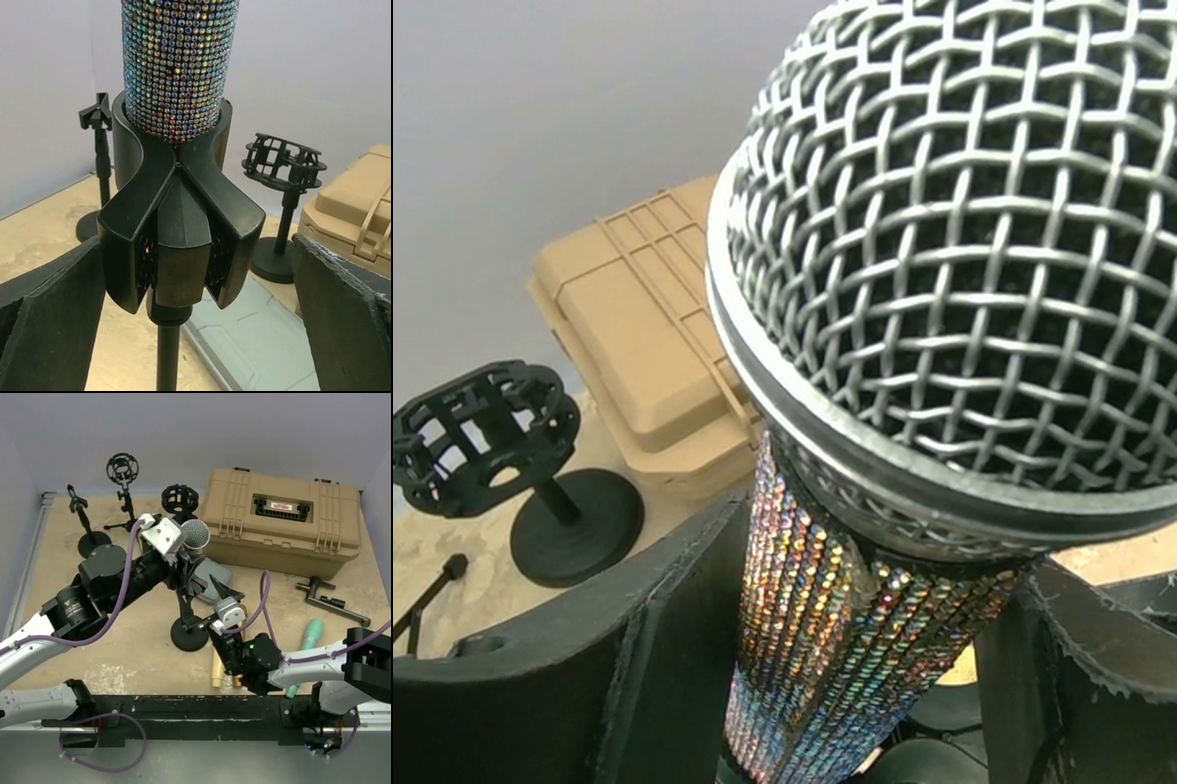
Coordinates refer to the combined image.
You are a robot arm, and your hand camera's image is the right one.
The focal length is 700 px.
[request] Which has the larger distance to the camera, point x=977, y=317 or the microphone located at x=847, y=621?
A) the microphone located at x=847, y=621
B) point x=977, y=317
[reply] A
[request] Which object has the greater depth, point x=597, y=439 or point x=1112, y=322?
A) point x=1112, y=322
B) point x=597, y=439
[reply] B
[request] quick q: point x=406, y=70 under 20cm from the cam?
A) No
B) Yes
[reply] A
